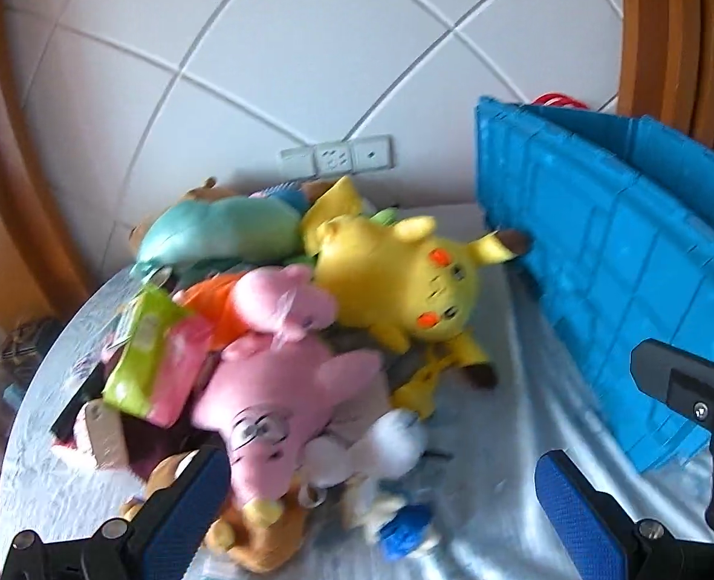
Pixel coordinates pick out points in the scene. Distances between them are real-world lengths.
Q1. Find the distance between point x=574, y=576 and point x=75, y=376. Round it. Tell me briefly.
A1. Somewhere around 84cm.

Q2. What's the depth of point x=402, y=248 in this frame? Round it. Tell me briefly.
A2. 45cm, roughly.

Q3. Give a pixel on the blue bin, and its distance along the optical axis in centimeters.
A3. x=653, y=298, 24cm

Q4. Point to the small white-and-blue plush.
A4. x=405, y=530

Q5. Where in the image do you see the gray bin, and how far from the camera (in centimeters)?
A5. I don't see the gray bin anywhere in the frame.

